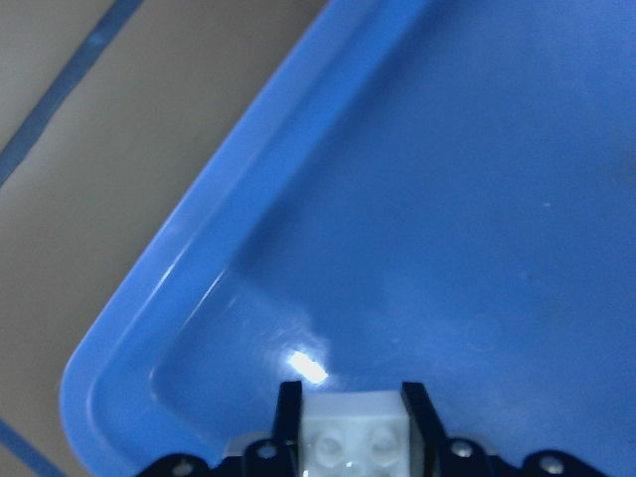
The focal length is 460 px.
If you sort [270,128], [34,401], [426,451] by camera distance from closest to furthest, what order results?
[426,451] → [270,128] → [34,401]

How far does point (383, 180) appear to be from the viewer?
0.203m

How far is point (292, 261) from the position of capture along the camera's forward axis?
0.210 m

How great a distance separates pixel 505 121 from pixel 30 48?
0.217m

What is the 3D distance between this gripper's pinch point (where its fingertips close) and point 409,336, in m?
0.057

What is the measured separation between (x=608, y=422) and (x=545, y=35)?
0.562 feet

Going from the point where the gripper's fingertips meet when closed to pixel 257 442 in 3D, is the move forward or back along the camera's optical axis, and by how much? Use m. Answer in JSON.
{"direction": "back", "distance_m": 0.046}

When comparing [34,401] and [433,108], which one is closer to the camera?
[433,108]

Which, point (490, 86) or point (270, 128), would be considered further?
point (490, 86)

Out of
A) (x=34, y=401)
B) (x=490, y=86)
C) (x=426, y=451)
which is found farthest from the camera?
(x=34, y=401)

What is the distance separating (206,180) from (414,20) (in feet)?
0.367

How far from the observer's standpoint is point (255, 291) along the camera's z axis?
21.2cm

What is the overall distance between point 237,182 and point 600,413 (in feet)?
0.614

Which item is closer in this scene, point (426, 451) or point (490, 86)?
point (426, 451)

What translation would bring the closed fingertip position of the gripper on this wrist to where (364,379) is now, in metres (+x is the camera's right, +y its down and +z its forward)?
(0.008, 0.006, 0.051)

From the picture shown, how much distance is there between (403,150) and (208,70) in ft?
0.311

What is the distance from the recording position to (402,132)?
20.1 cm

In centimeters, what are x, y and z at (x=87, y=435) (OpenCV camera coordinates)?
(-9.7, 8.1, 19.1)

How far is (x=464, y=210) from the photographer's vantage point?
202mm

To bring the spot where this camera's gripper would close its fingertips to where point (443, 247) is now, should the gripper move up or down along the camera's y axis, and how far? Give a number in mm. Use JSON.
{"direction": "up", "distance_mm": 54}

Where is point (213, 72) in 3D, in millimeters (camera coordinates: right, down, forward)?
(-48, -76, 207)

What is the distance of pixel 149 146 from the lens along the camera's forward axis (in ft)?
0.696

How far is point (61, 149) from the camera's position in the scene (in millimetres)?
215

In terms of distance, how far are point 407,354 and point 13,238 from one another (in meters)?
0.195

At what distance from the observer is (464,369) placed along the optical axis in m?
0.207

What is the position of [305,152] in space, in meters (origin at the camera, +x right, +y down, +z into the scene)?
(-0.007, -0.039, 0.203)

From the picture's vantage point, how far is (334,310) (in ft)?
0.689
